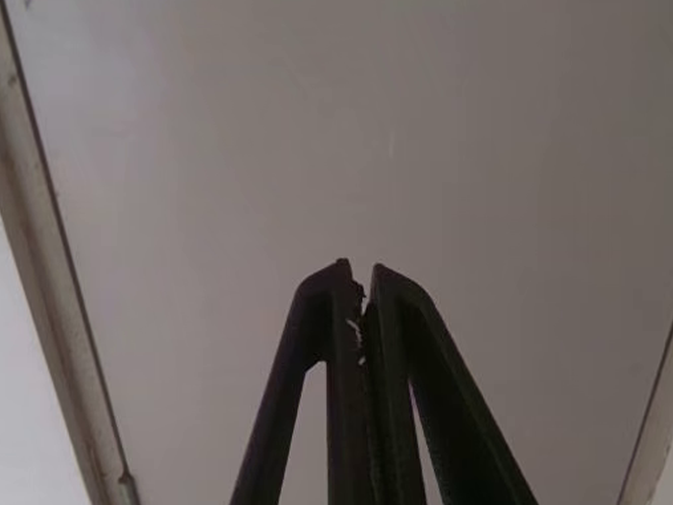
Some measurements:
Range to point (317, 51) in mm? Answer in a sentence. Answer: It's 596 millimeters away.
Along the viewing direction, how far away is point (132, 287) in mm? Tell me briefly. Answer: Around 708 millimeters.
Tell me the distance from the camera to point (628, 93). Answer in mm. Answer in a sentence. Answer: It's roughly 620 millimeters from the lens.
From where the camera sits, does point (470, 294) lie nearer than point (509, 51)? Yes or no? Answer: No
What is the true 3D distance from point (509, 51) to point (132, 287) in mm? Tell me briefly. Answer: Just about 346 millimeters.
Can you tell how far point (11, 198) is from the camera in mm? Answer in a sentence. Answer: Point (11, 198) sits about 641 millimeters away.
